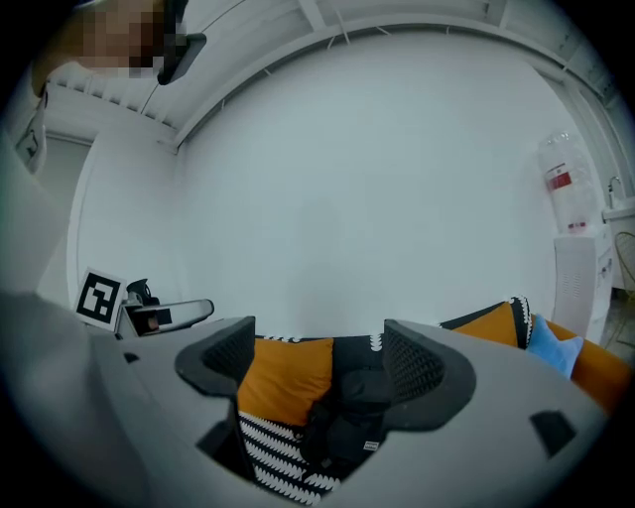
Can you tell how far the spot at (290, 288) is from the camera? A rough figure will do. 73 cm
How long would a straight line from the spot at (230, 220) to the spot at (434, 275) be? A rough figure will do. 115 cm
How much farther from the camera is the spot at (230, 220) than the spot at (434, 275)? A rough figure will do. 39 cm
